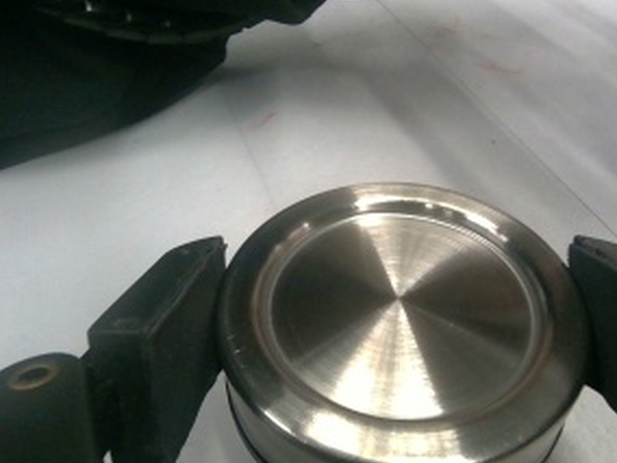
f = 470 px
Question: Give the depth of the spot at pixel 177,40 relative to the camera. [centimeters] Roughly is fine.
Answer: 18 centimeters

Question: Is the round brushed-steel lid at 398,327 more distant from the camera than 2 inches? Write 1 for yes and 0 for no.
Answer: 1

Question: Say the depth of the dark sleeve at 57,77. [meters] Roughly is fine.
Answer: 0.19 meters

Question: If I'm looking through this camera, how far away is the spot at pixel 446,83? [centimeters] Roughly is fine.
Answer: 19 centimeters

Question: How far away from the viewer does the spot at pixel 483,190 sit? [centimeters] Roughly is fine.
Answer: 16 centimeters

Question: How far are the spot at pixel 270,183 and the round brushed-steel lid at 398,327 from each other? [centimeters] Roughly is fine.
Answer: 10 centimeters

